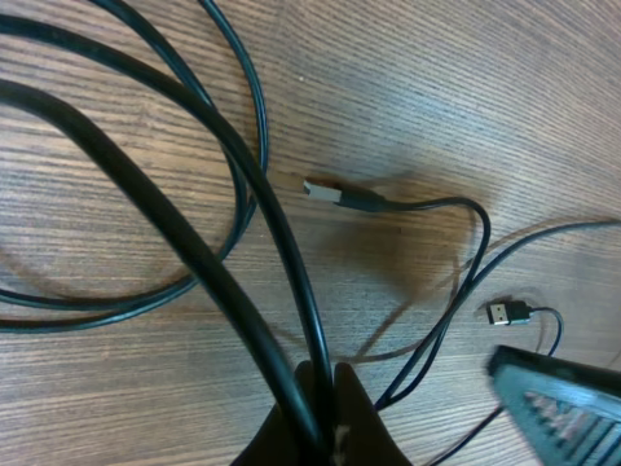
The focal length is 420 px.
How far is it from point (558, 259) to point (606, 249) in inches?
2.36

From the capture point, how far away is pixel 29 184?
126mm

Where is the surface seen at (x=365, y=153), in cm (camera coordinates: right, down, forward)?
(2.3, -3.3, 17.4)

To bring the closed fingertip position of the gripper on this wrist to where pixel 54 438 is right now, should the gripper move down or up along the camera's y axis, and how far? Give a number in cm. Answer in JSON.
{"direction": "down", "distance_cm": 4.4}

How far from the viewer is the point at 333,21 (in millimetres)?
147

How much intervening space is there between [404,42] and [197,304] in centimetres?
13.1

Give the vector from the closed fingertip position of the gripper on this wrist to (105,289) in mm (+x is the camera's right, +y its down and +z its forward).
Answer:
(-74, -14, 53)

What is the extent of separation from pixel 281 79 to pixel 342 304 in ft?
0.35

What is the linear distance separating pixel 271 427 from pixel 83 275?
0.11m

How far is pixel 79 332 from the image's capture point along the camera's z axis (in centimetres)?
15.0

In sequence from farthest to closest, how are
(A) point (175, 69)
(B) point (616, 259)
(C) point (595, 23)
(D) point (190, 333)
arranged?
(B) point (616, 259) → (C) point (595, 23) → (D) point (190, 333) → (A) point (175, 69)

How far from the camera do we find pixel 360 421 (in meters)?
0.07

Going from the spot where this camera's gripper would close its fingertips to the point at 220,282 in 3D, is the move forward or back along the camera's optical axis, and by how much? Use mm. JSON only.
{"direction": "back", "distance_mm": 33}

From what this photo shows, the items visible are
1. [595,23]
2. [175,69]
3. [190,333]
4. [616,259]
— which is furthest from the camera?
[616,259]

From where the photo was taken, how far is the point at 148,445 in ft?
0.60

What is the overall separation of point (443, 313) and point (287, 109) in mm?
154

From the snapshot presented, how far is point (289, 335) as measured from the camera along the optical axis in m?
0.20

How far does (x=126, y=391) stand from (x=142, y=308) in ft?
0.13

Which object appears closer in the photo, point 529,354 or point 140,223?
point 140,223

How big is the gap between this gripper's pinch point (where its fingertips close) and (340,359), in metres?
0.13

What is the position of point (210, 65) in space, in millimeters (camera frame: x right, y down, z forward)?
(-32, -53, 135)

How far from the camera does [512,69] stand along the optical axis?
0.632 ft

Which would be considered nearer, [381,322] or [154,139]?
[154,139]

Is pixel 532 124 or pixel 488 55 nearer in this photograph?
pixel 488 55

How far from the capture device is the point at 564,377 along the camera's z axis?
0.566 feet

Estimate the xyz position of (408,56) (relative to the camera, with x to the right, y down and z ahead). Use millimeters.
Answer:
(39, -70, 165)

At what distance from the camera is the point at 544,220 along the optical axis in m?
0.25
